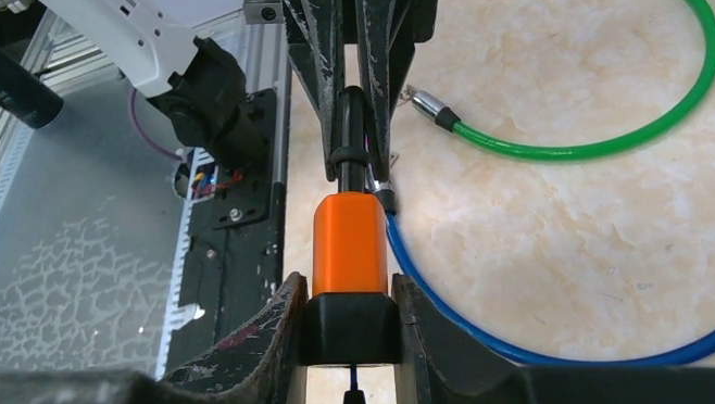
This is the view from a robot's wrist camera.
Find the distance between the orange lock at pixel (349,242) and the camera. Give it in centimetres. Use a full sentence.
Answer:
Along the camera's viewing axis, the orange lock at pixel (349,242) is 11 cm out.
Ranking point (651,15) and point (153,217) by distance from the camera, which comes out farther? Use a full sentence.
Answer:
Of point (651,15) and point (153,217), the more distant from the viewpoint is point (153,217).
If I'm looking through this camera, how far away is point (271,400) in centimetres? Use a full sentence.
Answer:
From the viewpoint of this photo, point (271,400) is 7 cm away.
